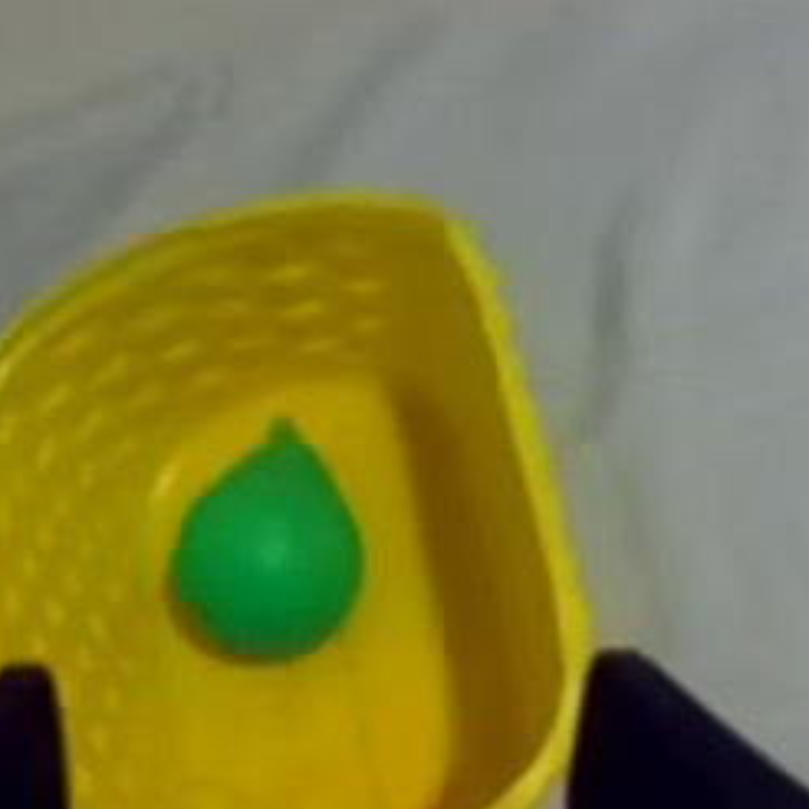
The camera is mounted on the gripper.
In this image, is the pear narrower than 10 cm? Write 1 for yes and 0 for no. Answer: 1
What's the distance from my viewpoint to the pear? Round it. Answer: Along the camera's viewing axis, the pear is 41 cm out.
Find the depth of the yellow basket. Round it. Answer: The depth at the yellow basket is 48 cm.
